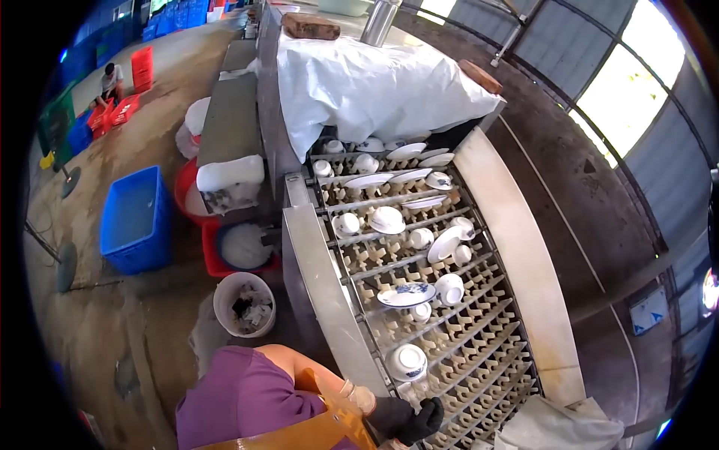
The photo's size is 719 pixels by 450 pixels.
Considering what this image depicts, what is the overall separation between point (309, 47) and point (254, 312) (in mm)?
1189

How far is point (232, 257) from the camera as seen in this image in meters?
1.089

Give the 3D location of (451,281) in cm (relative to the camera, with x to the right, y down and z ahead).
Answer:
(22.3, 17.1, 64.0)

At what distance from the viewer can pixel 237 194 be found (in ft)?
2.456

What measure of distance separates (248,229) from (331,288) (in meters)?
0.997

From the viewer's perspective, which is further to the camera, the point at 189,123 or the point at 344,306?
the point at 189,123

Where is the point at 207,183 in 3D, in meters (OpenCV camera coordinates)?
(-0.600, -0.140, 0.649)

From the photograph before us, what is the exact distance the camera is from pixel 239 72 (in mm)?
1089

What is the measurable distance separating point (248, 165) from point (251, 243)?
25.64 inches

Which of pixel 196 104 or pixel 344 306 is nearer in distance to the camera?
pixel 344 306

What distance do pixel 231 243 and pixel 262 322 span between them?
0.483m

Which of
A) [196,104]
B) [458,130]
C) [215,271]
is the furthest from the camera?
[196,104]

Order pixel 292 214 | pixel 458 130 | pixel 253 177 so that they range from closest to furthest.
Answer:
pixel 292 214
pixel 253 177
pixel 458 130

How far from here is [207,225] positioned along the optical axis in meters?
1.073

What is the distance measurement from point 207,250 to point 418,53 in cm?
130.0

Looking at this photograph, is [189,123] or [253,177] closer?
[253,177]

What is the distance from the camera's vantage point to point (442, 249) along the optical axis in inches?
27.35

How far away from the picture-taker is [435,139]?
0.936 meters

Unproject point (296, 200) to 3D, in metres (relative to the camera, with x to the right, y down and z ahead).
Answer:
(-0.208, -0.060, 0.580)

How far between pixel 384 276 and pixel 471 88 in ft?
2.111

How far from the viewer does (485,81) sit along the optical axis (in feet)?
2.063

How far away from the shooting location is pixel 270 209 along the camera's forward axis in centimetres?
112.7

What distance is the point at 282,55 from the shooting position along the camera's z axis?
12.78 inches
